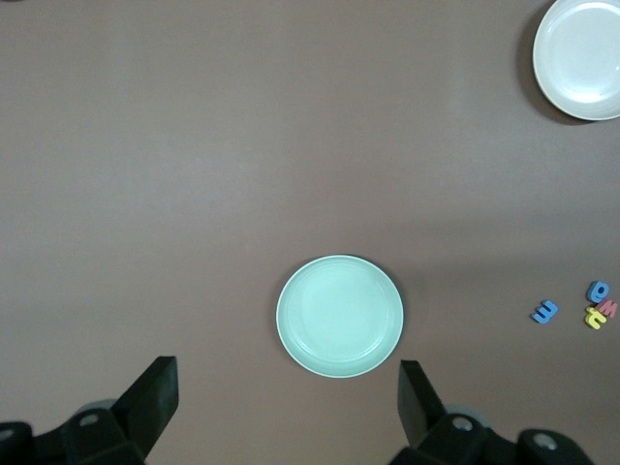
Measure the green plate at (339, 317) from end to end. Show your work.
Physical span ≈ 19.9 cm
Edges: (276, 316), (402, 316)
Span in pixels = 402 - 276 = 126 px
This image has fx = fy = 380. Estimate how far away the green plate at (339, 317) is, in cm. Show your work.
Distance = focal length × physical span / span in pixels = 380 × 19.9 / 126 = 60.0 cm
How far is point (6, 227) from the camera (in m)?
0.606
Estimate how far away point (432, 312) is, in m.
0.613
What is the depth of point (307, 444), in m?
0.640
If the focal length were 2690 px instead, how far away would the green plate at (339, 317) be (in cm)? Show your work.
Distance = focal length × physical span / span in pixels = 2690 × 19.9 / 126 = 424.8 cm
